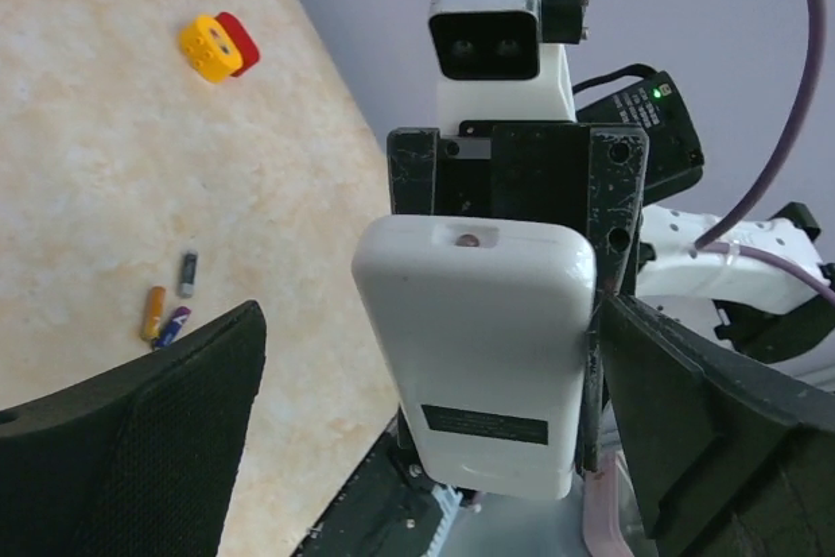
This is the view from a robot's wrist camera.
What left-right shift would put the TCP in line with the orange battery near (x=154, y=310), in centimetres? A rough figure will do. Estimate: 21 centimetres to the left.
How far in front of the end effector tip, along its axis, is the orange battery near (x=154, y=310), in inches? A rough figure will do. Estimated 6 inches.
